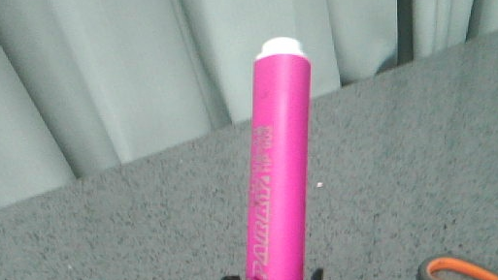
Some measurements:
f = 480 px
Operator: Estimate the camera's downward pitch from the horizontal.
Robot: about 35 degrees
